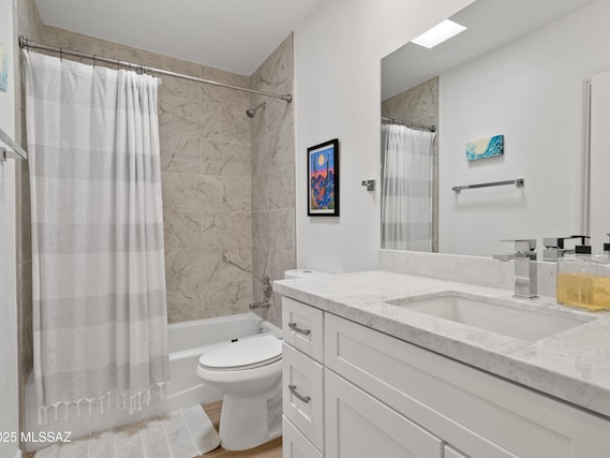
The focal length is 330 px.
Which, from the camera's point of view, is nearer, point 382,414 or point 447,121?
point 382,414

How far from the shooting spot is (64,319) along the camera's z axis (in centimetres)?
191

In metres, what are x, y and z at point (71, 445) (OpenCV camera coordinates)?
(-1.27, 1.19, 1.87)

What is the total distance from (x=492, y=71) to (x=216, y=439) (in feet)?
7.24

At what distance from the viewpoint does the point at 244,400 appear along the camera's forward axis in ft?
5.95

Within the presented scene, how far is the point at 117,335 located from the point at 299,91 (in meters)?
1.95

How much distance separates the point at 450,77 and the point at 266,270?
2027 millimetres

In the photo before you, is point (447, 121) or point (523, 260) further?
point (447, 121)

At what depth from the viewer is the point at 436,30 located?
1.32 metres

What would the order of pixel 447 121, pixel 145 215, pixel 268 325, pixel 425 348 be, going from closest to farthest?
pixel 425 348 < pixel 447 121 < pixel 145 215 < pixel 268 325

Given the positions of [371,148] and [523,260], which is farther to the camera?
[371,148]

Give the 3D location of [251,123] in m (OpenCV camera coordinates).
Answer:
(-0.49, -0.98, 3.11)

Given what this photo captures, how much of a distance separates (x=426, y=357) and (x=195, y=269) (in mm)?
2450

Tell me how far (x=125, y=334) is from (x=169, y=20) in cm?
205

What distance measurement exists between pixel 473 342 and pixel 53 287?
2129 millimetres

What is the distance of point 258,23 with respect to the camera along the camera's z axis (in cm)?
228

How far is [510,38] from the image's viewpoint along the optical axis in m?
1.09

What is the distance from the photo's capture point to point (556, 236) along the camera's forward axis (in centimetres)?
97

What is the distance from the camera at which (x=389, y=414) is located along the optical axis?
79 cm

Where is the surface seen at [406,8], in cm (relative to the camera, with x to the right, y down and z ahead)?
(46, -98, 145)

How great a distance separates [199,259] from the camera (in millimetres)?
2873

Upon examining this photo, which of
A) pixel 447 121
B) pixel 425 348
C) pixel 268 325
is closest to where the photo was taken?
pixel 425 348

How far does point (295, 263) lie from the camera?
2.40 meters
